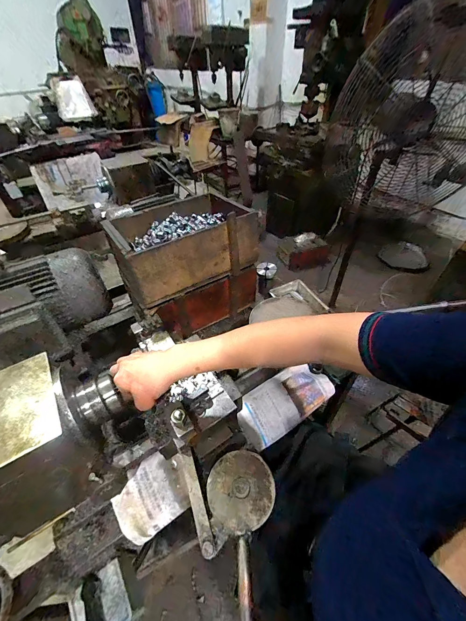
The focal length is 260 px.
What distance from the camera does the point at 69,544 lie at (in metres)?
0.49

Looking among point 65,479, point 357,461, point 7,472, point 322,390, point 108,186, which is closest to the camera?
point 7,472

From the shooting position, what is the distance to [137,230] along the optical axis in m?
0.77

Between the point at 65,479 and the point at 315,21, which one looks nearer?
the point at 65,479

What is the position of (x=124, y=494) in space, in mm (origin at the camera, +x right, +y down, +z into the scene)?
(-208, 354, 510)

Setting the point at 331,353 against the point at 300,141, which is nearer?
the point at 331,353

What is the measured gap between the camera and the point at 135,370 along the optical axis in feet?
1.27

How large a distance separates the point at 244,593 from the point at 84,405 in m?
0.33

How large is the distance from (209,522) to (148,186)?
126.5 cm

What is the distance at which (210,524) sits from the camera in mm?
364

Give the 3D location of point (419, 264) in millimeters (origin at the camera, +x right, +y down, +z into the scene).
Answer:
(1602, -395, 2271)

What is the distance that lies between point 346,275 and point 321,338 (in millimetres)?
2029

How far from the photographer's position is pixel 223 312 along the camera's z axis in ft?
2.78

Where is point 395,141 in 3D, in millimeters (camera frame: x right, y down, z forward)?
(665, -689, 1080)

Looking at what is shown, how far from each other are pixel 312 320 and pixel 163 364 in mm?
219

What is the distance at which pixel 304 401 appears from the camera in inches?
25.68

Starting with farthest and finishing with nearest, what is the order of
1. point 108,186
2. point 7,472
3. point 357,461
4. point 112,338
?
point 112,338 → point 108,186 → point 357,461 → point 7,472

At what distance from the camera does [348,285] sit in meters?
2.17

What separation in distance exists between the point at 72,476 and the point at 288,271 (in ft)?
7.40

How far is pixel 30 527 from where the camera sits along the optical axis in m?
0.42

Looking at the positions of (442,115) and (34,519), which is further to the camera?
(442,115)

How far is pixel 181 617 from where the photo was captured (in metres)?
0.89

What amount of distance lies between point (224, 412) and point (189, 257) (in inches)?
14.78
